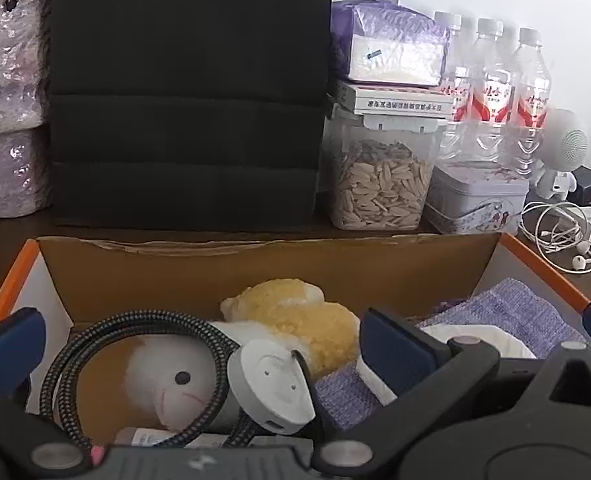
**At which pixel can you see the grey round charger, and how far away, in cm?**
[273, 387], 18.1 cm

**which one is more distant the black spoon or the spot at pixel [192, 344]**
I can't answer that: there isn't a black spoon in the photo.

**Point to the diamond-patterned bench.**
The camera can't see the diamond-patterned bench from here.

